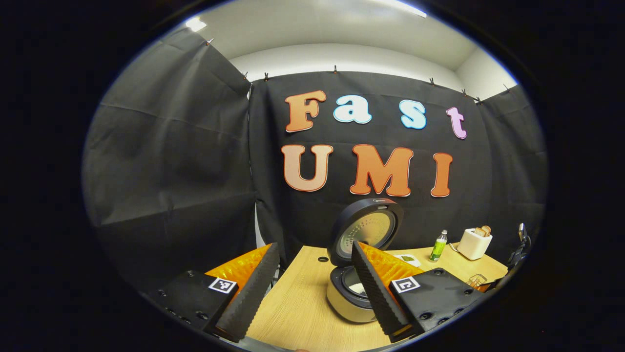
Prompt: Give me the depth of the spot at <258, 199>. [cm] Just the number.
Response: 107.1

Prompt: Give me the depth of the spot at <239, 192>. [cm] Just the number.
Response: 89.4

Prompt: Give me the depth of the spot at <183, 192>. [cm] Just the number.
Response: 48.8

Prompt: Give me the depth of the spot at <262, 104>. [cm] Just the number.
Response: 102.1

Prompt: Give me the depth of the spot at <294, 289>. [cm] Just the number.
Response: 45.8

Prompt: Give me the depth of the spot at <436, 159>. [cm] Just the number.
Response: 76.4

